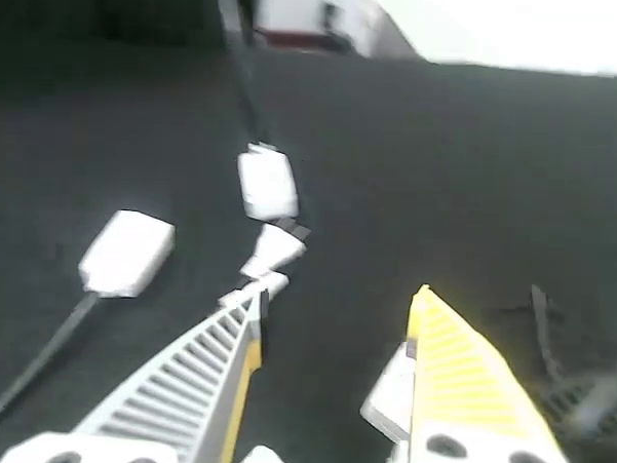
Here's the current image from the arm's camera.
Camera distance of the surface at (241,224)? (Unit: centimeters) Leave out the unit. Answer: 31.6
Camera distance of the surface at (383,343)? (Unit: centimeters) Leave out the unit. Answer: 28.5
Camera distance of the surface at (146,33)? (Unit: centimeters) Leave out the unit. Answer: 44.9
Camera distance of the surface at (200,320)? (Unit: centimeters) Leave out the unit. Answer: 26.8
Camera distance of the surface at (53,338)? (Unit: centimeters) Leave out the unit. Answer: 24.3
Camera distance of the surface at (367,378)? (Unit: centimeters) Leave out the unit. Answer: 26.9
